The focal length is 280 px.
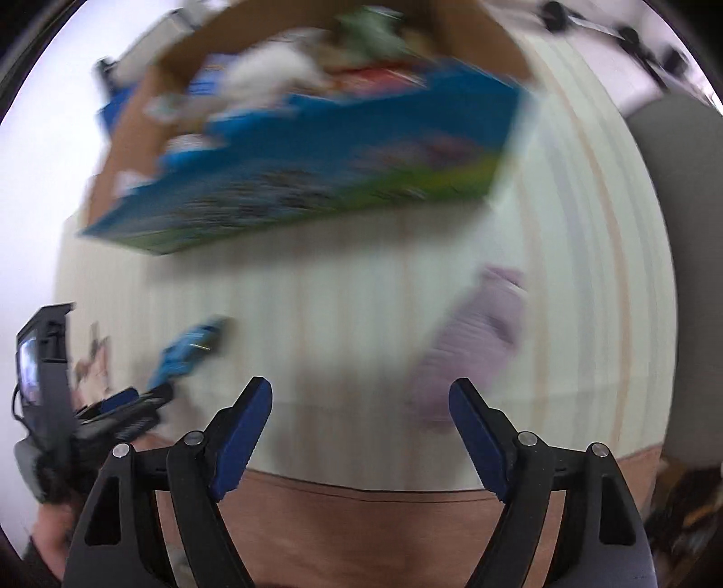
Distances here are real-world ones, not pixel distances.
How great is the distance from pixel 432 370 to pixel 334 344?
0.068 meters

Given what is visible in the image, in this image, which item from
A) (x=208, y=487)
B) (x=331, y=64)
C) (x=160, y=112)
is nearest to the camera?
(x=208, y=487)

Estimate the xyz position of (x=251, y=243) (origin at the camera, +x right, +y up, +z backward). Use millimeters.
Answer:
(-87, 48, -209)

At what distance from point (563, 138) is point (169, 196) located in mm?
291

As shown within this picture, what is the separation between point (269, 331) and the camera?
20.0cm

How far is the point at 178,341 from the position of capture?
20.5cm

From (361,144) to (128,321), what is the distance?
0.325m

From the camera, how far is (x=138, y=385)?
9.41 inches

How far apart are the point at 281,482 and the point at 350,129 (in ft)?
0.814

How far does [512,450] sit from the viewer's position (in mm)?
64

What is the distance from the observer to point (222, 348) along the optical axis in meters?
0.211

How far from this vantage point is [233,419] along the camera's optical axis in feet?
0.257

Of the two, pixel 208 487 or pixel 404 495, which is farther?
pixel 404 495

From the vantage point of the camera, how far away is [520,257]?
161 mm

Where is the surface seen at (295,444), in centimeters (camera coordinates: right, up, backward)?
(-4.9, -10.9, -19.0)

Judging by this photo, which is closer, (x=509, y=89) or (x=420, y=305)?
(x=509, y=89)

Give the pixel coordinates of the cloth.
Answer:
[474,334]

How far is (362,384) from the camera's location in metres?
0.182

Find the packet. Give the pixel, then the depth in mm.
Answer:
(190,348), 203 mm
